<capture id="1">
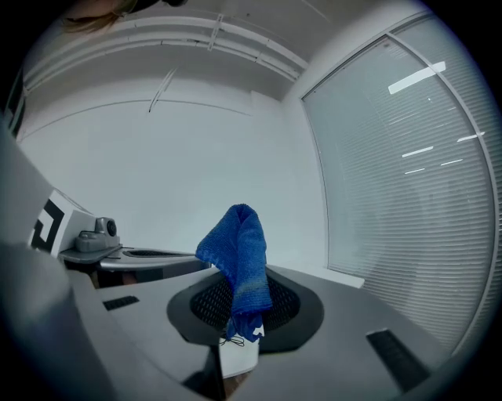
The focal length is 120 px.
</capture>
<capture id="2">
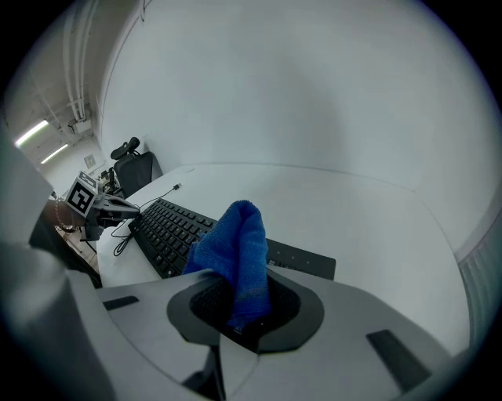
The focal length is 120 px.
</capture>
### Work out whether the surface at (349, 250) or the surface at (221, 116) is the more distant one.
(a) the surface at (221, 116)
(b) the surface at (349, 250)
a

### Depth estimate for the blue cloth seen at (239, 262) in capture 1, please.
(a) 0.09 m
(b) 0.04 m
a

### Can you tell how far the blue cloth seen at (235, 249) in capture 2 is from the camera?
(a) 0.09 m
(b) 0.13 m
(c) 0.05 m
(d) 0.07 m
a

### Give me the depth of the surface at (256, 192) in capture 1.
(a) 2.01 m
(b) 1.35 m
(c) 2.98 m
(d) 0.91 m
d

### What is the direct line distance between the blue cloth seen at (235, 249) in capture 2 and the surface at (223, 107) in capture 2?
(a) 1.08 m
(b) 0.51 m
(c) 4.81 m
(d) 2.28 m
b

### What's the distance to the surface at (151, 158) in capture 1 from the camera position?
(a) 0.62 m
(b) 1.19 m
a

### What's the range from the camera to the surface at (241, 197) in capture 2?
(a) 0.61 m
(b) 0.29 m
b

